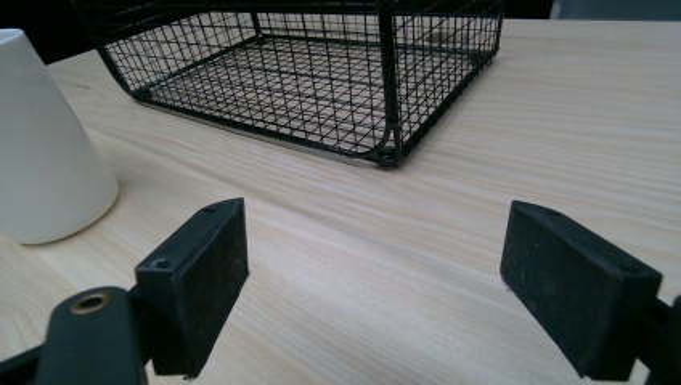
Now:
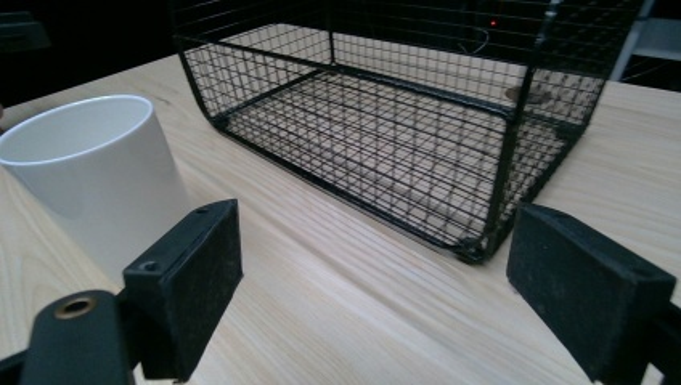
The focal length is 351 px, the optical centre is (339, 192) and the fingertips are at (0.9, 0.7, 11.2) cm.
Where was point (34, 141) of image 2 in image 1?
out of view
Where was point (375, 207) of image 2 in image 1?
[292, 136]
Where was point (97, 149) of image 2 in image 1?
out of view
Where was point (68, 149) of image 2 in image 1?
out of view
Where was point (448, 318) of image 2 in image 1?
[366, 215]
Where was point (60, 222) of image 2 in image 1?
out of view
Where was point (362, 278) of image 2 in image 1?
[280, 197]
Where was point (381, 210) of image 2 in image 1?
[299, 137]
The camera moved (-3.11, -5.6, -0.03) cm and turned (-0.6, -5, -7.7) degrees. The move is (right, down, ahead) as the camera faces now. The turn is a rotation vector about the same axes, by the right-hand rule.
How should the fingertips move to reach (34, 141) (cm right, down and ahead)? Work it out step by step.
In image 1: out of view, so can't triangulate
Depth by eye ≈ 19.0 cm
Right of the camera ≈ -16.7 cm
Down from the camera ≈ -2.8 cm
Offset = (right, down, depth) - fingertips = (-16.7, -2.8, 19.0) - (0.9, 0.7, 11.2) = (-17.6, -3.5, 7.8) cm
If I closed now, would that point be between the fingertips? no
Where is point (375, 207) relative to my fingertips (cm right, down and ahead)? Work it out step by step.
In image 1: (292, 136)
Lens distortion: small
With the camera's turn undone = (292, 136) rotated by (0.6, 5, 7.7) degrees = (331, 129)
Disparity in y = 129 - 207 = -78 px
Pixels from centre = 129 - 192 = -63 px
Depth = (focal length * move down - pixels from centre * move ahead) / disparity = (351 * (-5.6) - (-63) * (-0.03)) / (-78) = (-1965.6 - 1.89) / (-78) = -1967.49 / (-78) = 25.2 cm
Right of the camera = (x - centre x) * depth / focal length = (375 - 339) * 25.2 / 351 = 2.6 cm
Down from the camera = (y - centre y) * depth / focal length = (207 - 192) * 25.2 / 351 = 1.1 cm
Offset = (right, down, depth) - fingertips = (2.6, 1.1, 25.2) - (0.9, 0.7, 11.2) = (1.7, 0.4, 14.0) cm
If I closed now, would that point be between the fingertips? no
